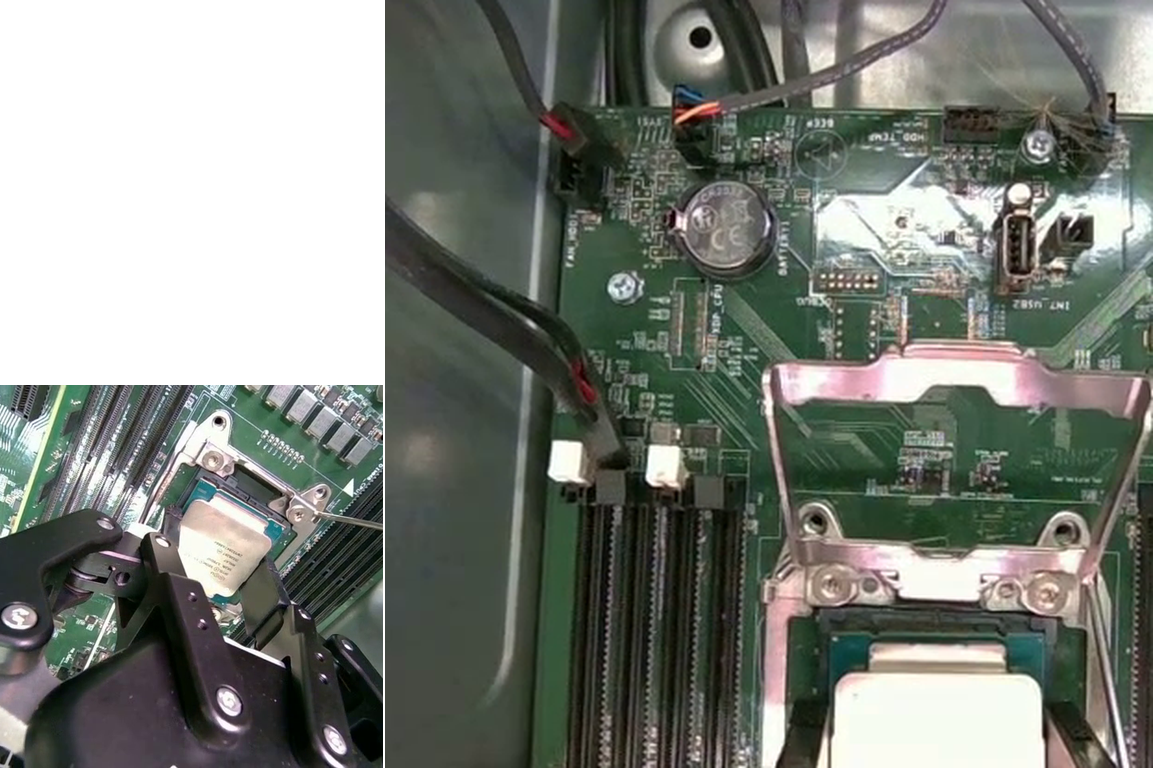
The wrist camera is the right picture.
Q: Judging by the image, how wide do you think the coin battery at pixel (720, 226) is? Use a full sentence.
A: A gripper closing on the coin battery at pixel (720, 226) needs an opening of about 0.9 inches.
